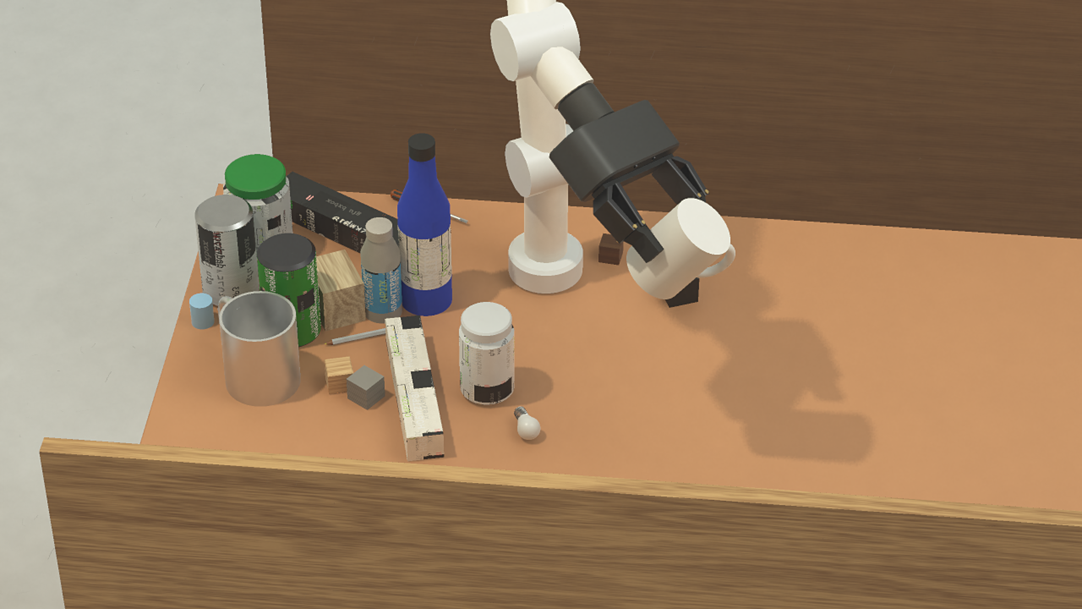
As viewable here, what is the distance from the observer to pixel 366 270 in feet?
9.949

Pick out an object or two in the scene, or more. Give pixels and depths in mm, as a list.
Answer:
- cube [609,250]: 3146 mm
- block [365,387]: 2951 mm

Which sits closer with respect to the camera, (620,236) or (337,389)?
(620,236)

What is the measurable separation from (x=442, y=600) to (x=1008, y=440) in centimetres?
70.3

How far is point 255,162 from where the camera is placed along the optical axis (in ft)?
10.157

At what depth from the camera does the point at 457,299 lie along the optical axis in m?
3.110

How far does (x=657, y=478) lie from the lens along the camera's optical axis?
2.888m

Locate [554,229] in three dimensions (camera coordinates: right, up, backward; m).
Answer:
(0.016, 0.086, -3.076)

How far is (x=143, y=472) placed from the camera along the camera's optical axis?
8.335 ft

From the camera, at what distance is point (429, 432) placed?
2888mm

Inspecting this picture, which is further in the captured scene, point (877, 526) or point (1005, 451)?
point (1005, 451)

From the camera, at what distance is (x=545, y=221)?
306.5cm

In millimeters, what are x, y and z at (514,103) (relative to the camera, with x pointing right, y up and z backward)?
(-36, 271, -3600)

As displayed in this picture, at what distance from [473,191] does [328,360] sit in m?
0.767

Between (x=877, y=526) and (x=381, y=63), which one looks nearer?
(x=877, y=526)

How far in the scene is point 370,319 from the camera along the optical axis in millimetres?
3079

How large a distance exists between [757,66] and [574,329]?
61.8cm

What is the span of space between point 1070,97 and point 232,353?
1.226 m
